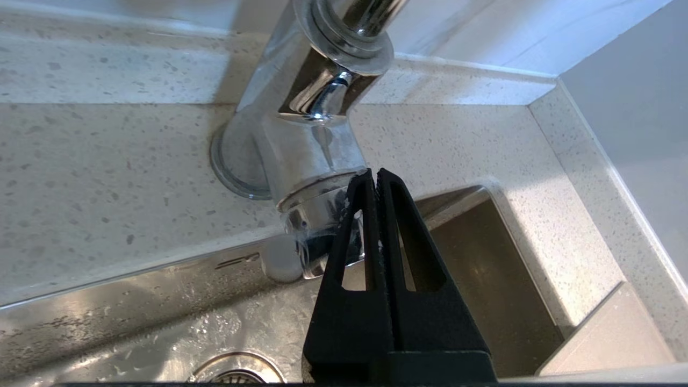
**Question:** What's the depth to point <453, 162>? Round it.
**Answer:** About 0.38 metres from the camera.

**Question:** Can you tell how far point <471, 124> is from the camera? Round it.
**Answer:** Estimated at 0.44 metres.

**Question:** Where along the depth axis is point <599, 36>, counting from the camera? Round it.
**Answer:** The camera is 0.42 metres from point <599, 36>.

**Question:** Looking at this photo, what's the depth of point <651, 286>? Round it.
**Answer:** About 0.44 metres from the camera.

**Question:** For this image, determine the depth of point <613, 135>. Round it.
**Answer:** Approximately 0.45 metres.

